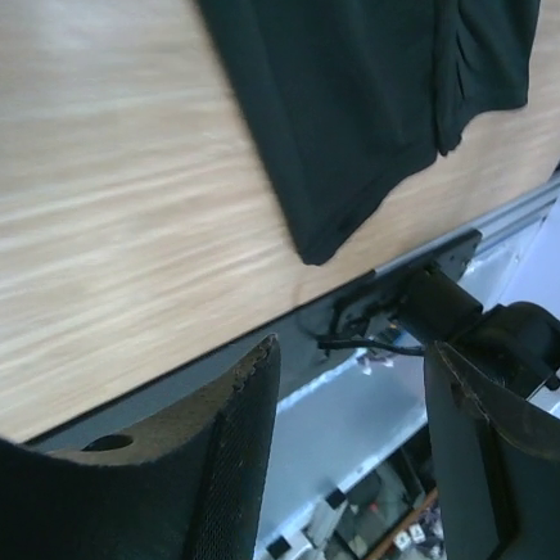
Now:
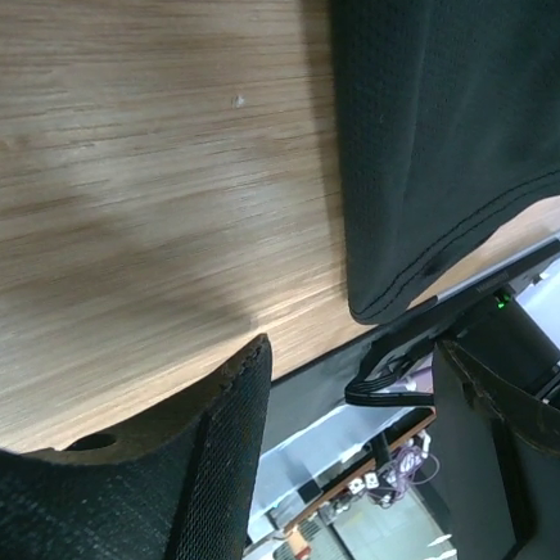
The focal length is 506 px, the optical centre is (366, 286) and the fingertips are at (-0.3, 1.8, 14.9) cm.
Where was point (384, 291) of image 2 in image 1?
[315, 240]
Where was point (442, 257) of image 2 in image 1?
[349, 220]
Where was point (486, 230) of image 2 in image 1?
[374, 202]
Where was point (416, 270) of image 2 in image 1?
[333, 228]
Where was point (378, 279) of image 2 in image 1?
[306, 232]
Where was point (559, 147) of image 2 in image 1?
[395, 141]
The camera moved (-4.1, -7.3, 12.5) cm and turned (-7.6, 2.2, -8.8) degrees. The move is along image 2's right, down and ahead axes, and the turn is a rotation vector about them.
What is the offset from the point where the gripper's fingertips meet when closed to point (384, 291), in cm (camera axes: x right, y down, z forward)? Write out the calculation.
In image 1: (315, 240)
Lens distortion: small
Corrected for the turn = (315, 240) rotated by (7.6, -2.2, 8.8) degrees = (307, 162)
Disparity in y = 162 − 291 = -129 px
Pixels from centre = 162 − 286 = -124 px
Depth = (focal length × move down − pixels from centre × move ahead) ÷ disparity = (506 × (-7.3) − (-124) × 12.5) ÷ (-129) = (-3693.8 − (-1550)) ÷ (-129) = -2143.8 ÷ (-129) = 16.6 cm
Right of the camera = (x − centre x) × depth ÷ focal length = (384 − 366) × 16.6 ÷ 506 = 0.6 cm
Down from the camera = (y − centre y) × depth ÷ focal length = (291 − 286) × 16.6 ÷ 506 = 0.2 cm
From the fingertips = (right, down, depth) − fingertips = (0.6, 0.2, 16.6) − (-0.3, 1.8, 14.9) = (0.9, -1.6, 1.7) cm
Between the fingers? no
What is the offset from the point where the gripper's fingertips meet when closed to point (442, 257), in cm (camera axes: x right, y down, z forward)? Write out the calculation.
In image 1: (349, 220)
Lens distortion: small
Corrected for the turn = (349, 220) rotated by (7.6, -2.2, 8.8) degrees = (345, 147)
Disparity in y = 147 − 257 = -110 px
Pixels from centre = 147 − 286 = -139 px
Depth = (focal length × move down − pixels from centre × move ahead) ÷ disparity = (506 × (-7.3) − (-139) × 12.5) ÷ (-110) = (-3693.8 − (-1737.5)) ÷ (-110) = -1956.3 ÷ (-110) = 17.8 cm
Right of the camera = (x − centre x) × depth ÷ focal length = (442 − 366) × 17.8 ÷ 506 = 2.7 cm
Down from the camera = (y − centre y) × depth ÷ focal length = (257 − 286) × 17.8 ÷ 506 = -1.0 cm
From the fingertips = (right, down, depth) − fingertips = (2.7, -1.0, 17.8) − (-0.3, 1.8, 14.9) = (3.0, -2.8, 2.9) cm
Between the fingers? no
